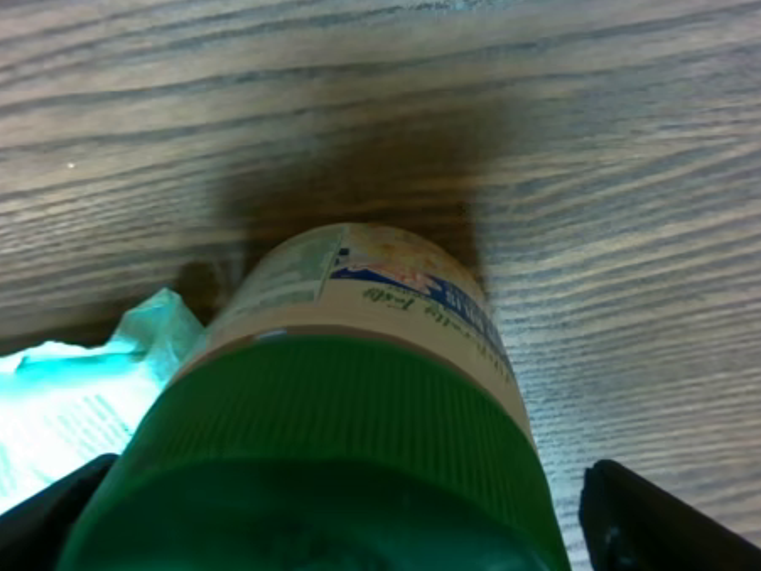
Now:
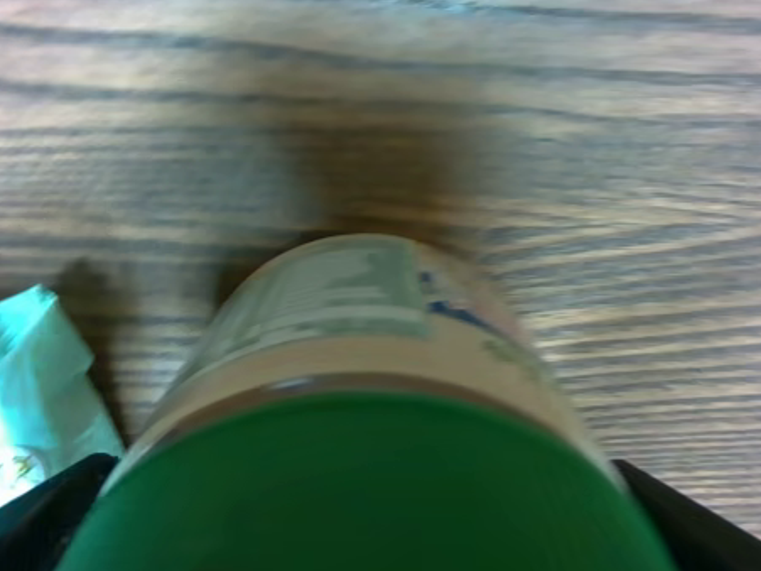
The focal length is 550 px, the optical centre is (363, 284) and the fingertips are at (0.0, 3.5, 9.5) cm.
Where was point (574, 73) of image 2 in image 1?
[567, 38]
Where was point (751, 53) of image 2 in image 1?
out of view
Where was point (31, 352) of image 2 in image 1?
[170, 337]
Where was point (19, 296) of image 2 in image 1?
[152, 299]
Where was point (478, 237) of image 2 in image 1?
[507, 192]
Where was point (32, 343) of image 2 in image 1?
[171, 331]
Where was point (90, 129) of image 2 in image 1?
[181, 160]
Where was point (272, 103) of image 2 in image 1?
[318, 113]
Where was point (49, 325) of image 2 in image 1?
[180, 316]
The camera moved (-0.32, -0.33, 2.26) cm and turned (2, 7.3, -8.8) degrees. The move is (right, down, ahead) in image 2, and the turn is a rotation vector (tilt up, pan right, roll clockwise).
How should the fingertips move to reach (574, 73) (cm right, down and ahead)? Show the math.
Same point in image 1: (567, 38)
Lens distortion: small
With the camera's turn undone = (567, 38) rotated by (-2, -7.3, 8.8) degrees = (520, 97)
Parallax in x = 520 − 574 = -54 px
Pixels from centre = 520 − 363 = 157 px
Depth = (focal length × move right − pixels from centre × move ahead) ÷ parallax = (550 × (-0.32) − 157 × 2.26) ÷ (-54) = (-176 − 354.82) ÷ (-54) = -530.82 ÷ (-54) = 9.8 cm
Right of the camera = (x − centre x) × depth ÷ focal length = (574 − 363) × 9.8 ÷ 550 = 3.8 cm
Down from the camera = (y − centre y) × depth ÷ focal length = (73 − 284) × 9.8 ÷ 550 = -3.8 cm
From the fingertips = (right, down, depth) − fingertips = (3.8, -3.8, 9.8) − (0.0, 3.5, 9.5) = (3.8, -7.3, 0.3) cm
If I closed now, would that point be between the fingertips? no
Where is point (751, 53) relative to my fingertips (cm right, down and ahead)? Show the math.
Same point in image 1: out of view, so can't triangulate
Depth by eye ≈ 9.7 cm
Right of the camera = (x − centre x) × depth ÷ focal length = (751 − 363) × 9.7 ÷ 550 = 6.8 cm
Down from the camera = (y − centre y) × depth ÷ focal length = (53 − 284) × 9.7 ÷ 550 = -4.1 cm
From the fingertips = (right, down, depth) − fingertips = (6.8, -4.1, 9.7) − (0.0, 3.5, 9.5) = (6.8, -7.6, 0.2) cm
If I closed now, would that point be between the fingertips? no
